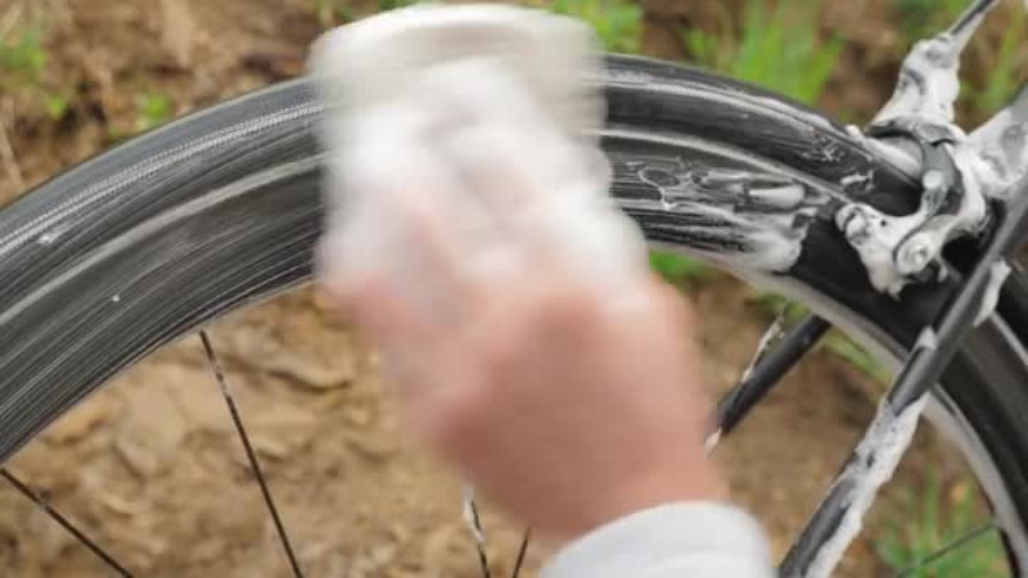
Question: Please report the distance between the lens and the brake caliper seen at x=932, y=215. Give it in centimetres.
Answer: 69.4cm

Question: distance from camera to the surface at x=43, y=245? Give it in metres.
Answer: 0.590m

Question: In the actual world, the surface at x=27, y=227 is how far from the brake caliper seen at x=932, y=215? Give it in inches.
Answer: 13.1in

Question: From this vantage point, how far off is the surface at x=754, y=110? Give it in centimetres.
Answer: 68.6cm

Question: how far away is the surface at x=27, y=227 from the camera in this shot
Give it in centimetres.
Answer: 59.1cm

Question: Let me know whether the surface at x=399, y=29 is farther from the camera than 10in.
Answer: yep

